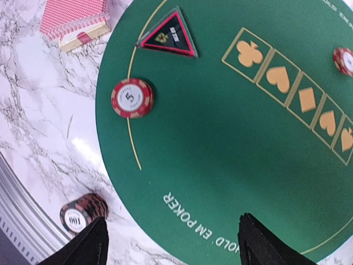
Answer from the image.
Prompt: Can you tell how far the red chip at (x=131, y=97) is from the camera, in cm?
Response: It's about 18.3cm away.

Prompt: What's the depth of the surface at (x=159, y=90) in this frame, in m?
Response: I'd say 0.195m.

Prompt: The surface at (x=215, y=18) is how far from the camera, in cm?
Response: That's 19.4cm.

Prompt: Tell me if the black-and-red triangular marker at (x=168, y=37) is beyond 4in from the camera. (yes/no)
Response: Yes.

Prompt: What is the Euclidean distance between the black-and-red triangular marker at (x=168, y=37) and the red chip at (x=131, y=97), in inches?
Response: 3.1in or so.

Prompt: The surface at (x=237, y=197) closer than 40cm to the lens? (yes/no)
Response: Yes.

